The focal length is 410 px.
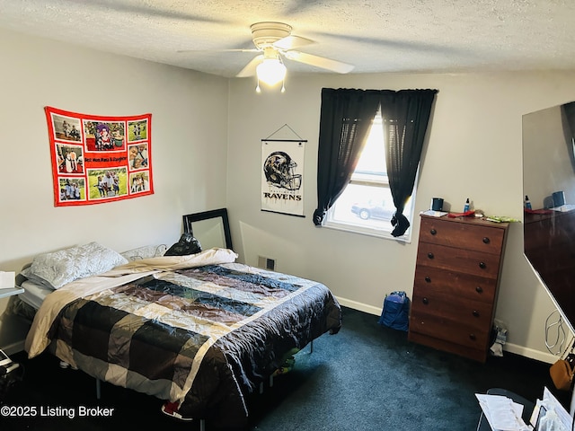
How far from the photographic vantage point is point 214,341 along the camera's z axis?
2.24m

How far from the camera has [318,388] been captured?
283cm

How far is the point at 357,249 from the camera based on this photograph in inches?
160

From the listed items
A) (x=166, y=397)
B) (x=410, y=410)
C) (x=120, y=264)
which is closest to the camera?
(x=166, y=397)

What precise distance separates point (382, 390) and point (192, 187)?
2.68 meters

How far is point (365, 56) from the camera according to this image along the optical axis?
113 inches

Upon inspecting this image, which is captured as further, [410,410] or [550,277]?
[410,410]

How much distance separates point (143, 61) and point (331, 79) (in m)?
1.71

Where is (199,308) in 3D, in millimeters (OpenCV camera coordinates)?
(-573, 602, 2652)

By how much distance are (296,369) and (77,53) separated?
288cm

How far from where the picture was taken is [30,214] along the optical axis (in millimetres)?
2949

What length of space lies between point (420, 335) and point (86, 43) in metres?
3.47

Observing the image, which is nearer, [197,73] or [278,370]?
[278,370]

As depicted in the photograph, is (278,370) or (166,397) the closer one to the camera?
(166,397)

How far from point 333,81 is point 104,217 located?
2.42 m

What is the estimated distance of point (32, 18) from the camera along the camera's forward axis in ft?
7.45

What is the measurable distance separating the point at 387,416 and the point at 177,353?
139cm

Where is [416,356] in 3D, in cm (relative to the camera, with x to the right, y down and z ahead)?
(104, 114, 332)

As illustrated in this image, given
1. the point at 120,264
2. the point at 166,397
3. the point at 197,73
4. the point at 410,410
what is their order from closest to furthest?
1. the point at 166,397
2. the point at 410,410
3. the point at 120,264
4. the point at 197,73

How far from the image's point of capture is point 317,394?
2758 millimetres

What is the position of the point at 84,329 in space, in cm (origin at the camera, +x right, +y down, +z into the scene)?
(-123, 70, 249)

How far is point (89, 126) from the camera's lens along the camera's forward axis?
3232 millimetres

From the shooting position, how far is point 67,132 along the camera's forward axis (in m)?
3.10
